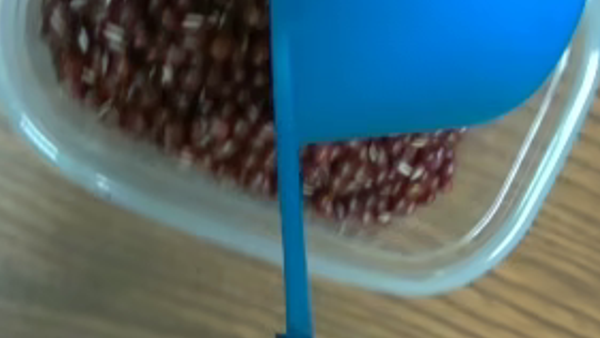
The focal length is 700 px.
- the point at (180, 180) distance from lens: 0.186 meters
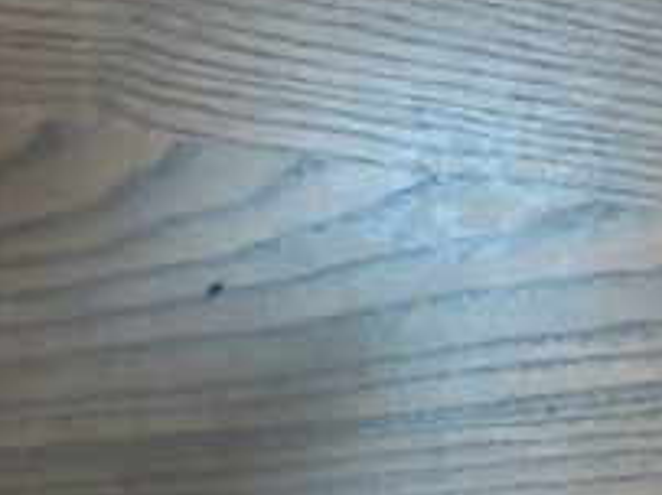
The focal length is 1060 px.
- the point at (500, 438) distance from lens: 0.288 meters
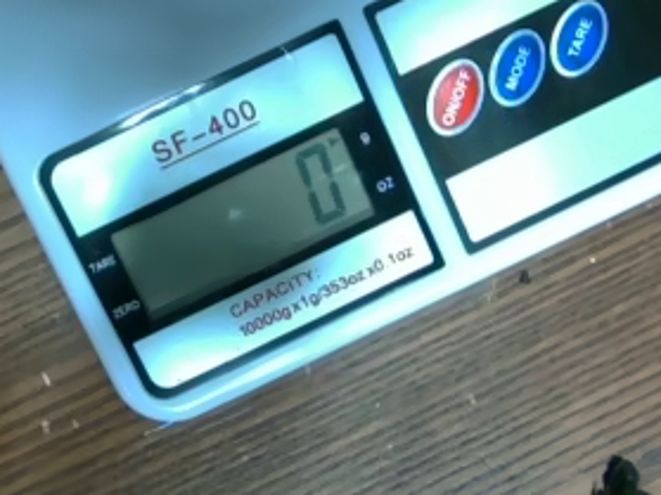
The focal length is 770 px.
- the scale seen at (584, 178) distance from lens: 0.172 meters
